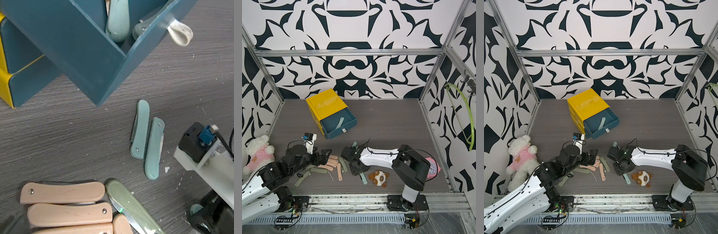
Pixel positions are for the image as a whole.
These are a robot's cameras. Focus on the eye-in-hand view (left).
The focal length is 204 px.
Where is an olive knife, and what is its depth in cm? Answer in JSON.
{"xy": [134, 210], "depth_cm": 27.0}
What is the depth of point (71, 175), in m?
0.269
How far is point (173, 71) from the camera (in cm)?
43.4
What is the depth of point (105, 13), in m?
0.193
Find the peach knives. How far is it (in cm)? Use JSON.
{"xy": [64, 191], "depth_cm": 25.0}
